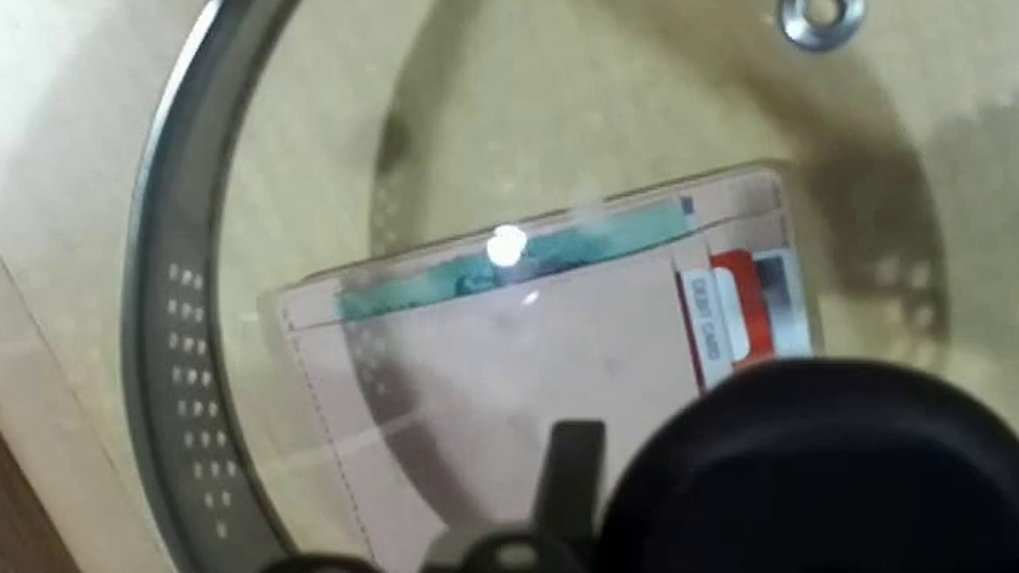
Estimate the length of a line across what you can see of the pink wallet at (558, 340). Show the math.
Actual size ≈ 11.3 cm
Endpoints: (323, 440), (793, 242)
Size in the image = √((793 − 323)² + (440 − 242)²) = 510 px
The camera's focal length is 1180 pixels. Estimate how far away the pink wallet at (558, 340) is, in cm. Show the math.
Distance = focal length × actual size ÷ size in the image = 1180 × 11.3 ÷ 510 = 26.1 cm
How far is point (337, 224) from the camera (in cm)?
25.8
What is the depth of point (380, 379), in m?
0.261
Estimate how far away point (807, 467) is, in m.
0.133
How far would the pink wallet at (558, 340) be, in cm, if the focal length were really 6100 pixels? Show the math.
Distance = focal length × actual size ÷ size in the image = 6100 × 11.3 ÷ 510 = 135.2 cm
